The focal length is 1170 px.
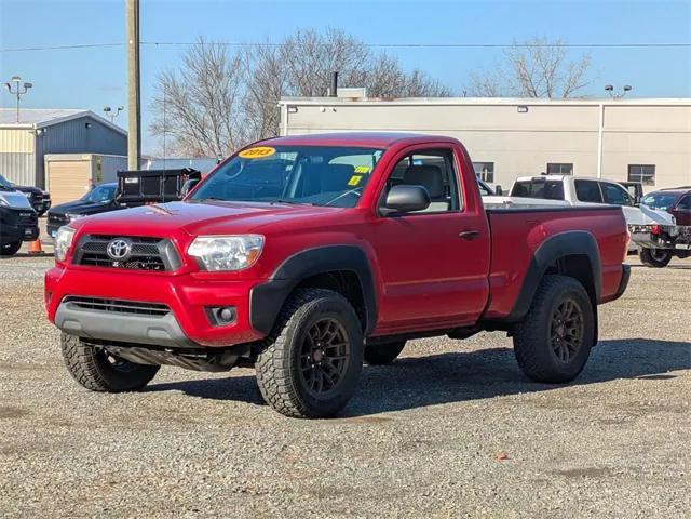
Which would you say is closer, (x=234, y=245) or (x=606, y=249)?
(x=234, y=245)

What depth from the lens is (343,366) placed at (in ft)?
25.2

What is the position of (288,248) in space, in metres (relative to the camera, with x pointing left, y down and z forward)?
(0.35, -0.07, 7.33)

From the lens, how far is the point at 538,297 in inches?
371

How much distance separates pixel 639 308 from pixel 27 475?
1078 cm

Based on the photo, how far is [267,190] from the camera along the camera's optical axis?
332 inches

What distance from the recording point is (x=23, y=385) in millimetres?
8750

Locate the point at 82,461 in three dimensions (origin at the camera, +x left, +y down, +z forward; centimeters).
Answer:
(140, 107, 625)

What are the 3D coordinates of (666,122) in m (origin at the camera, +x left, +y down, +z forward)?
(-11.90, -5.06, 43.41)

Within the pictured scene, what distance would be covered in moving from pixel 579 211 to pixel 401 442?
368 cm

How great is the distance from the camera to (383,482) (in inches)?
235

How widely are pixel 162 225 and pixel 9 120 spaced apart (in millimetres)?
72587

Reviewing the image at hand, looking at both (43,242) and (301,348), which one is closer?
(301,348)

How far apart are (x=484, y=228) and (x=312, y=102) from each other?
115ft

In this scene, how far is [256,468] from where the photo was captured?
20.2 ft

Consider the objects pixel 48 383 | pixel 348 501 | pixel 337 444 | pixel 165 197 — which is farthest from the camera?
pixel 165 197

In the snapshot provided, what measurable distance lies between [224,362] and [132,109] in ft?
50.1

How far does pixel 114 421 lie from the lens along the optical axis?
24.2 feet

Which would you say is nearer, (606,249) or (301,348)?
(301,348)

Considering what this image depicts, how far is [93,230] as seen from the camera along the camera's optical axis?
24.7 ft

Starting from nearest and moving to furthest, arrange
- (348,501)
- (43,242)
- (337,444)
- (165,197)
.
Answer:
(348,501) < (337,444) < (165,197) < (43,242)

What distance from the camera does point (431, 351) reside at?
11078mm

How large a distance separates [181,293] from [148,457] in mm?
1120
